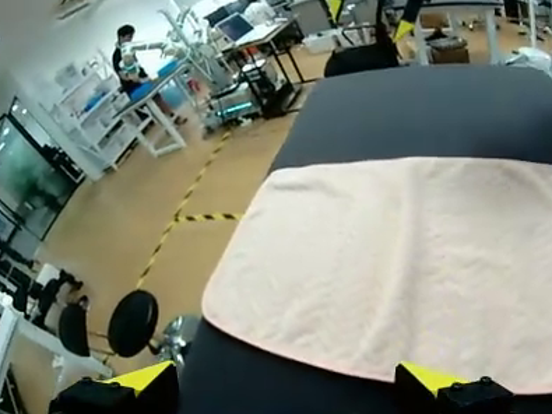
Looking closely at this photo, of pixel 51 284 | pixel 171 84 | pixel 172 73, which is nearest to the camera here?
pixel 51 284

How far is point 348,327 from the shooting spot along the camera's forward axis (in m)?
0.301

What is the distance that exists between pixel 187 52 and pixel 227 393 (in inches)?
111.54

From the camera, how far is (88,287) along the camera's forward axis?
198.5cm

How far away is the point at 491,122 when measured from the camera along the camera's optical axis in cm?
42.9

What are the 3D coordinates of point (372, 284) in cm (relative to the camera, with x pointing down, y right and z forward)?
(8.9, 11.4, 32.7)

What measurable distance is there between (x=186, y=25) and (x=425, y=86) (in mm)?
3144

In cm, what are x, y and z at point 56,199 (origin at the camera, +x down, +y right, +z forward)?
(-26.6, -332.2, 361.4)

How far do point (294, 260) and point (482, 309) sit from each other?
253mm

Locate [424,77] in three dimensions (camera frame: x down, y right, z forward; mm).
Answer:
(-332, 354, 615)

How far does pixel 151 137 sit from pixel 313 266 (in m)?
3.700

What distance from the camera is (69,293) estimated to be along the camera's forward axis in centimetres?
207.5

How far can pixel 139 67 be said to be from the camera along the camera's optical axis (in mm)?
2287

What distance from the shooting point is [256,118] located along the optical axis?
254.5 cm

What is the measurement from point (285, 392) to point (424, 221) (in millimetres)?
273

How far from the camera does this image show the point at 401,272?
0.319 meters

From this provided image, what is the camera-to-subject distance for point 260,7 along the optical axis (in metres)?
3.375

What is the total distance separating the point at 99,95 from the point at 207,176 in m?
2.472

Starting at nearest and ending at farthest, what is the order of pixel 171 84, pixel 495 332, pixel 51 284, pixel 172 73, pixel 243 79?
pixel 495 332 < pixel 51 284 < pixel 243 79 < pixel 172 73 < pixel 171 84

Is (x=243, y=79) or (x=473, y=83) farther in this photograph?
(x=243, y=79)

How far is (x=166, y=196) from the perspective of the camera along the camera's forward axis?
2289 mm

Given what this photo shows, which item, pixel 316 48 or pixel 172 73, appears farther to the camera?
pixel 316 48

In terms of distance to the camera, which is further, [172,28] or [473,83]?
[172,28]
